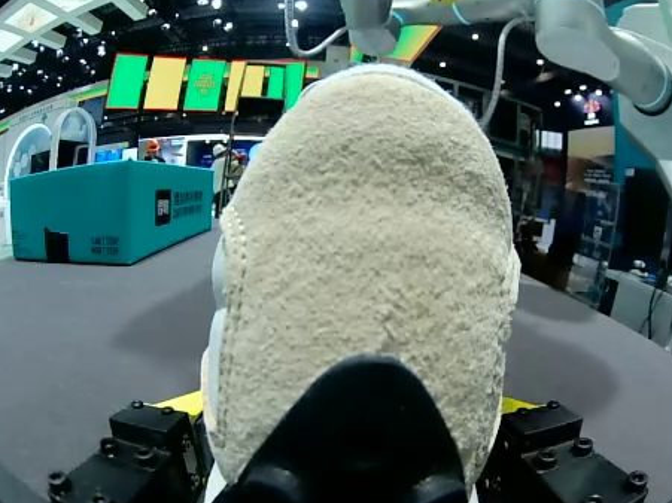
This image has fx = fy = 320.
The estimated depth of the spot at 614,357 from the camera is 18.0 centimeters.
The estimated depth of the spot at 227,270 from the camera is 6.5 centimeters.
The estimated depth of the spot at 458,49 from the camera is 426.9 centimeters.
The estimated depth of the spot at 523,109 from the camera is 225.2 centimeters.
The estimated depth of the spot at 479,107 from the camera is 218.6 centimeters.
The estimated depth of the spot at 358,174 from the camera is 6.5 centimeters.
